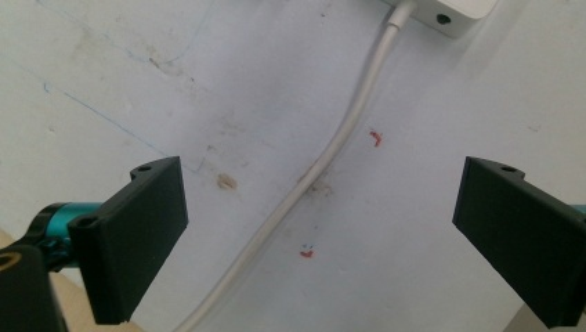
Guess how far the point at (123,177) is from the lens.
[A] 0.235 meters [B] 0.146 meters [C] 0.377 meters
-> [A]
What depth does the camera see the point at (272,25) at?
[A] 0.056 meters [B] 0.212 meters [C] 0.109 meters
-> [B]
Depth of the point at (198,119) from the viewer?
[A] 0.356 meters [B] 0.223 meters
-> [B]
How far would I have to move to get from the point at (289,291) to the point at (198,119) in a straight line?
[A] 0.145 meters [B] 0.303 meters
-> [A]
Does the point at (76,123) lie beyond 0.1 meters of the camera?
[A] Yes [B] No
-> [A]
